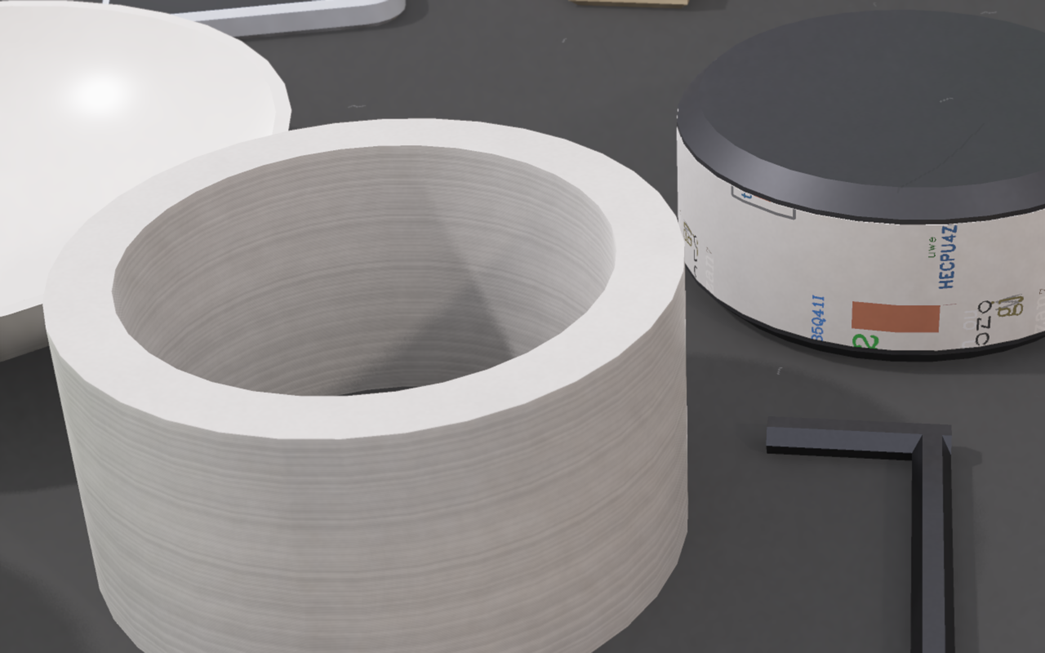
farther one between the can at (x=872, y=184) and the spot at (x=103, y=526) ... The can at (x=872, y=184).
depth to the spot at (x=80, y=250) ... 0.315 meters.
distance between the can at (x=872, y=184) and the spot at (x=802, y=374) ... 0.037 meters.
the spot at (x=818, y=217) z distance from camera ... 0.349 meters.
further back: the spot at (x=802, y=374) or the spot at (x=96, y=153) ... The spot at (x=96, y=153).
